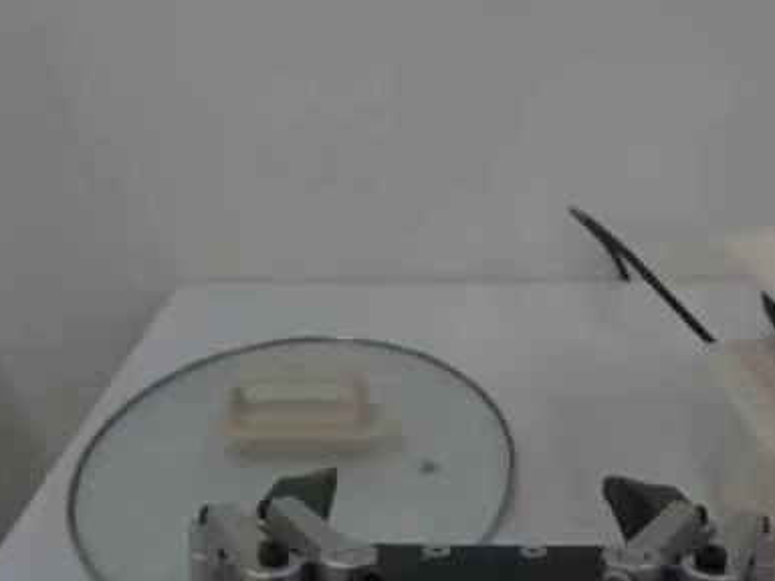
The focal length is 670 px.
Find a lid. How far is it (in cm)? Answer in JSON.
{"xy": [180, 454], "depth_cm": 43.7}
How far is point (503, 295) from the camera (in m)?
0.652
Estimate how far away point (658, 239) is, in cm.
66.7
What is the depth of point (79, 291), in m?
0.667
